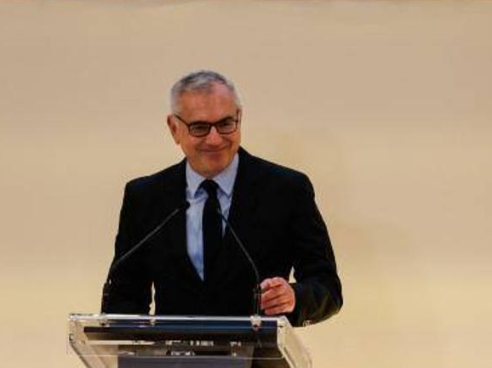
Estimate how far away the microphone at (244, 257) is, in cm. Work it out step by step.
Opposite edges: (227, 218), (260, 313)
Real span parallel to the image plane ≈ 25.9 cm
Span in the image = √((260 − 227)² + (313 − 218)²) = 101 px
Focal length ≈ 3470 px
Distance from the camera = focal length × real span ÷ span in the image = 3470 × 25.9 ÷ 101 = 889.8 cm
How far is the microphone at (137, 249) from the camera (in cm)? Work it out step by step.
Opposite edges: (177, 207), (111, 313)
Real span parallel to the image plane ≈ 34.8 cm
Span in the image = √((177 − 111)² + (313 − 207)²) = 125 px
Distance from the camera = focal length × real span ÷ span in the image = 3470 × 34.8 ÷ 125 = 966.0 cm
